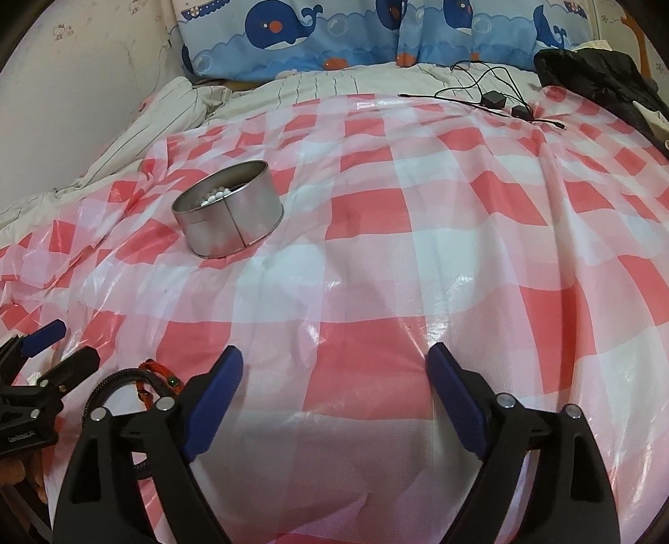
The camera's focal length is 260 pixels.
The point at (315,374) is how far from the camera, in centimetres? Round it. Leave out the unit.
12
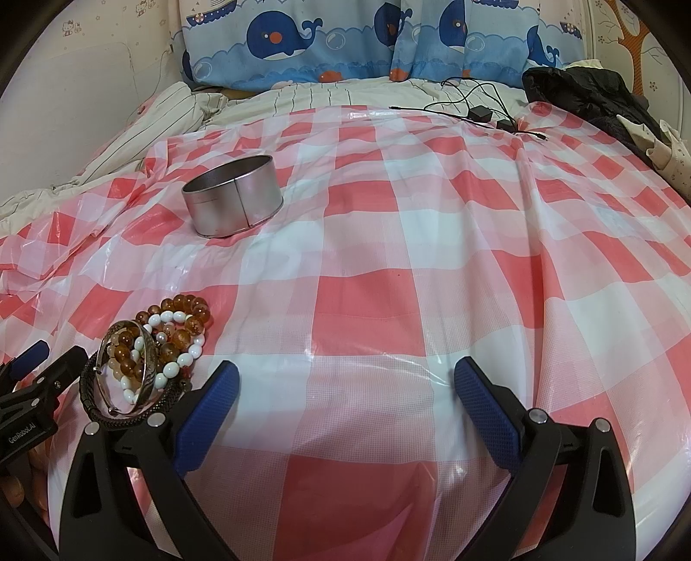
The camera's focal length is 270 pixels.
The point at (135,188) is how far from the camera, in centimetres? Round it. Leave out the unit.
37
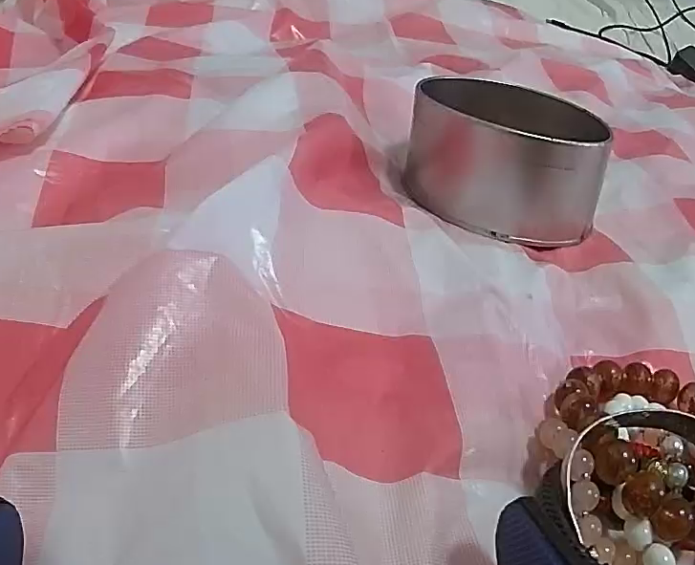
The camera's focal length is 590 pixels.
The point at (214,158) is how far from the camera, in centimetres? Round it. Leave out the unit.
22
